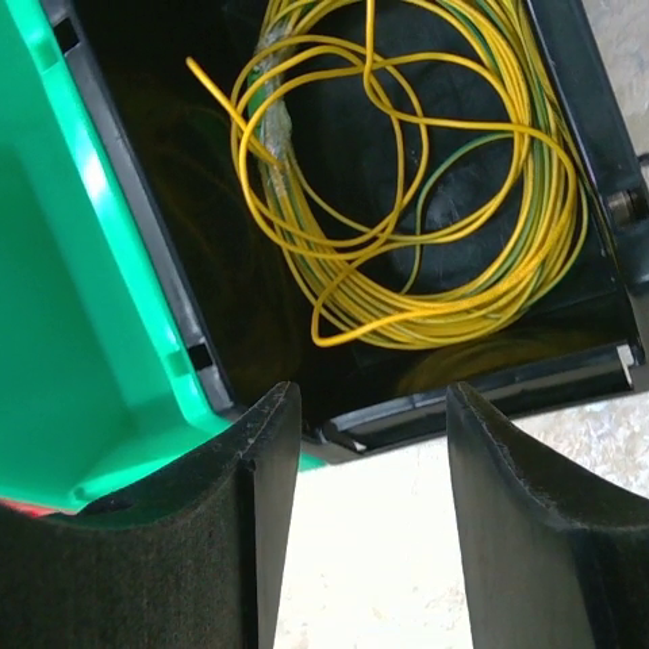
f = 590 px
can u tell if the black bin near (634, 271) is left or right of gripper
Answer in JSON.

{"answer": "right"}

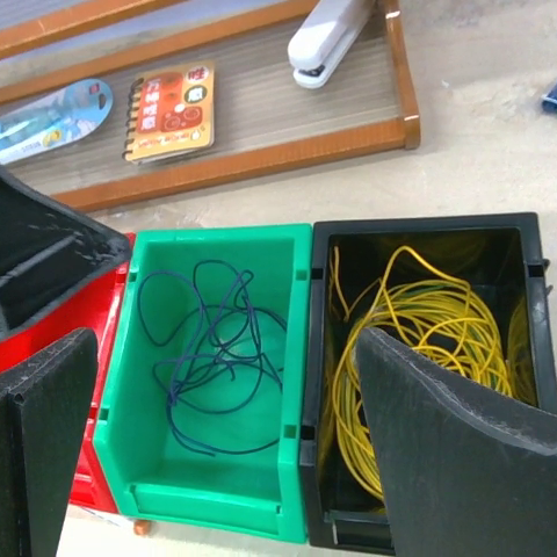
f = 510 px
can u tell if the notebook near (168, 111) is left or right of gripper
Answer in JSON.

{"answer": "left"}

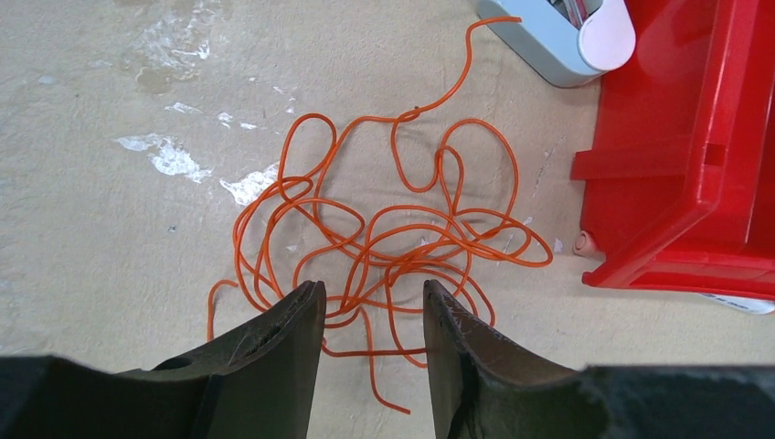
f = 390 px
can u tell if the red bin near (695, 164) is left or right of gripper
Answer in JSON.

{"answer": "right"}

